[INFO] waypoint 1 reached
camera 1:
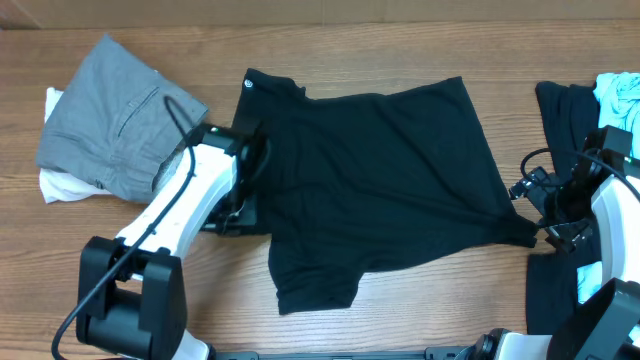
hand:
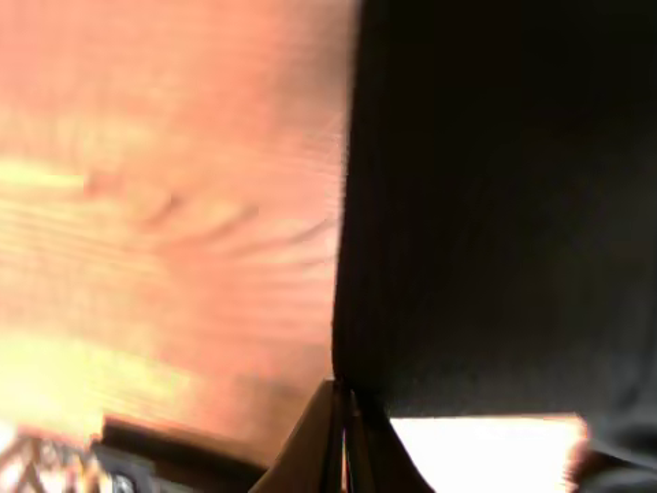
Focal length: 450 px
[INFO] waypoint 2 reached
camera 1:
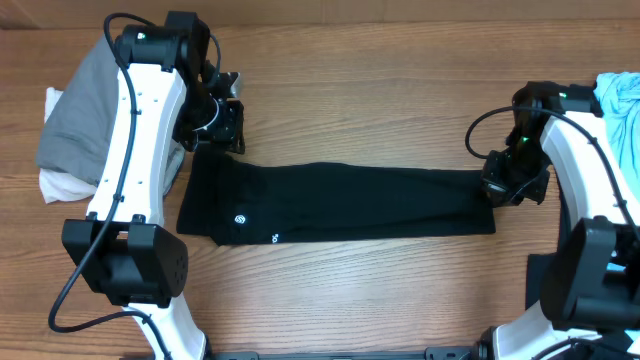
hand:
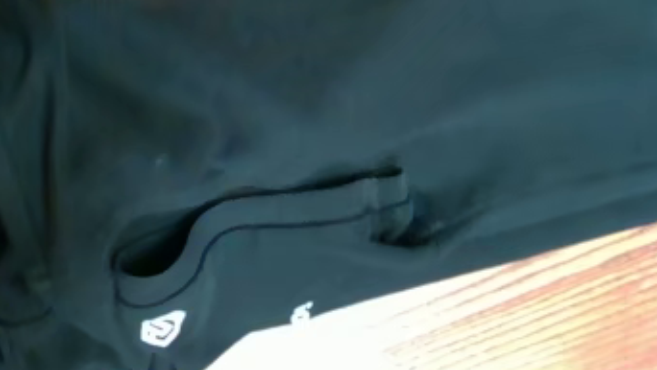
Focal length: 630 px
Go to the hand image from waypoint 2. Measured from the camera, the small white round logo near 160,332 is 26.8 cm away.
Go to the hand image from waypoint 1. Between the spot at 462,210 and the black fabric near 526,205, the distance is 2.0 cm.
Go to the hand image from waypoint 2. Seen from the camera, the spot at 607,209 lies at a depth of 35.0 cm.
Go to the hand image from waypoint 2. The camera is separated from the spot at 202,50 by 24.0 cm.
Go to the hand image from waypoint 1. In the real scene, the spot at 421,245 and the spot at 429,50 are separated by 6.7 cm, point to point.
